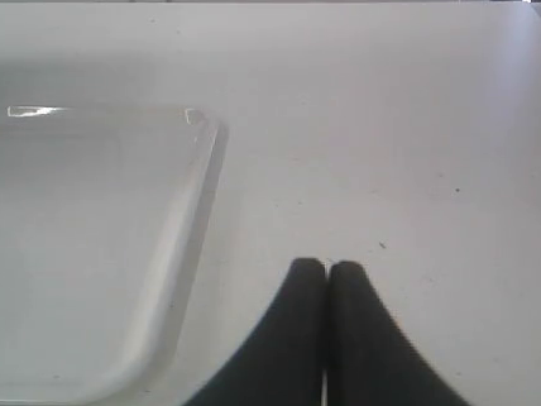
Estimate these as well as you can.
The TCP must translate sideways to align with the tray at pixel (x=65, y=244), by 0.154m to the left.
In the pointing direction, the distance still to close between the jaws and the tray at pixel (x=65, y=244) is 0.231m.
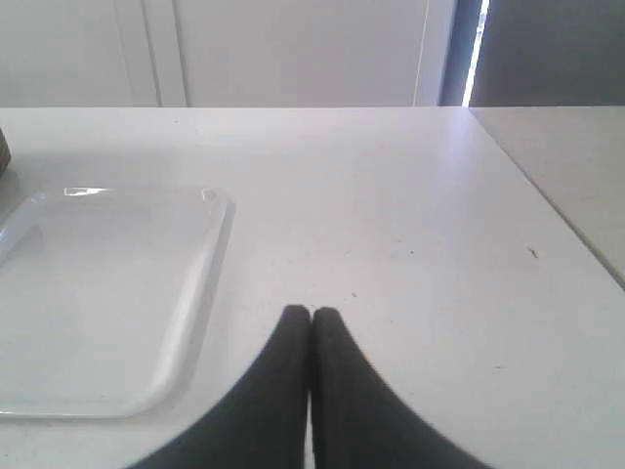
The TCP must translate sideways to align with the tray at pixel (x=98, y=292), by 0.163m to the left.
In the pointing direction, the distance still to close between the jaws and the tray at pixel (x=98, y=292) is 0.233m.
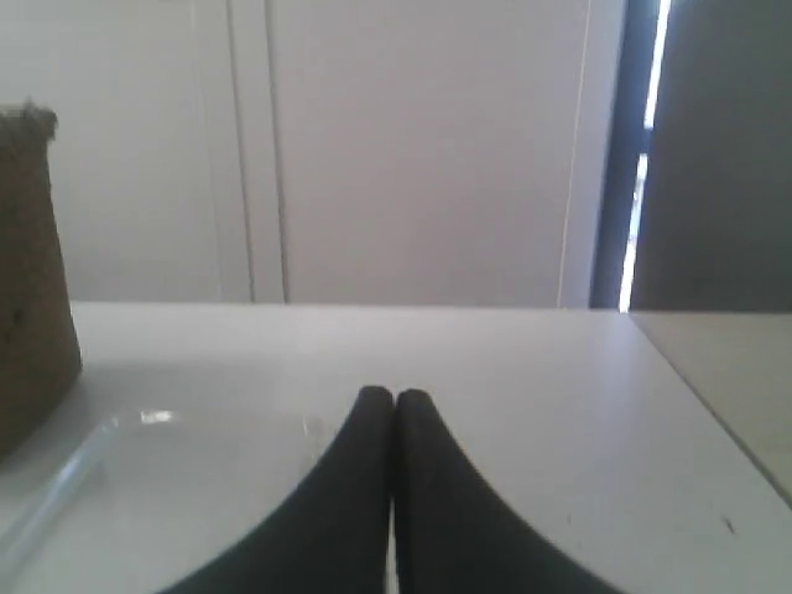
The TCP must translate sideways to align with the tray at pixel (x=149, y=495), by 0.172m to the left.
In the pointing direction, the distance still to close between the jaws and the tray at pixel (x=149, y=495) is 0.256m.
